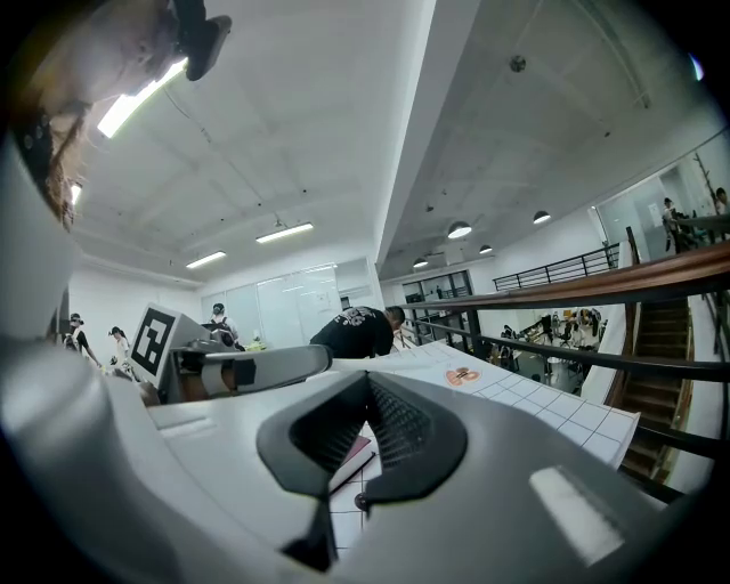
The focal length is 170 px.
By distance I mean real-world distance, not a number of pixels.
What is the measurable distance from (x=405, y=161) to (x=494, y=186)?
4019 mm

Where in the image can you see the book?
(355, 457)

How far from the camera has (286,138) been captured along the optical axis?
1.981m

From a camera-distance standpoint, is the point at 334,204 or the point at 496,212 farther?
the point at 496,212

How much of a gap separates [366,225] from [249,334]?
13.909 ft

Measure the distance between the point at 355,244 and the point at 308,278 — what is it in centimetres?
146.8

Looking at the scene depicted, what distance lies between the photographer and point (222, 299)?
13.122 feet

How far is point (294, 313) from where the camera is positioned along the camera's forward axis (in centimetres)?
409.1

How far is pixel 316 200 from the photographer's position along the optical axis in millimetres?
3524

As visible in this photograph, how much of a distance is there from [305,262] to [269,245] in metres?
1.158

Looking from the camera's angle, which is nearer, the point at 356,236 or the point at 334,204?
the point at 334,204

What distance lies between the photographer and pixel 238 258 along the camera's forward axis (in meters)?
4.132

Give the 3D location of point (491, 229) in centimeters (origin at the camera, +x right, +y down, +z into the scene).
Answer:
(424.6, -201.7, 508.4)

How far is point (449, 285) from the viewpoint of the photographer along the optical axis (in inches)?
227.61

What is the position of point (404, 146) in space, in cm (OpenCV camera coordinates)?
(26.0, -103.7, 104.1)

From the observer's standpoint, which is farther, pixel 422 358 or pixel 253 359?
pixel 422 358

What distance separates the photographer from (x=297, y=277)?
4.198 meters

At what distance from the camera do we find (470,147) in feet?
7.629
